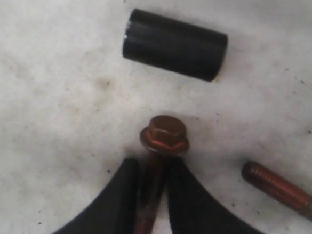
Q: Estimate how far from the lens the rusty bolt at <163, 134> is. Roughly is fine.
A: Around 10 cm.
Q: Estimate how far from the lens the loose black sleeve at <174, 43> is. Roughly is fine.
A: Around 9 cm.
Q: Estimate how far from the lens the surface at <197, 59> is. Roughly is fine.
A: Around 9 cm.
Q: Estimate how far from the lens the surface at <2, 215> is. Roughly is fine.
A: Around 14 cm.
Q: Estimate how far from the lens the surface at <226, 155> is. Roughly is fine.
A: Around 12 cm.
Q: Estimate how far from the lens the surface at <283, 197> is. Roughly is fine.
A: Around 11 cm.
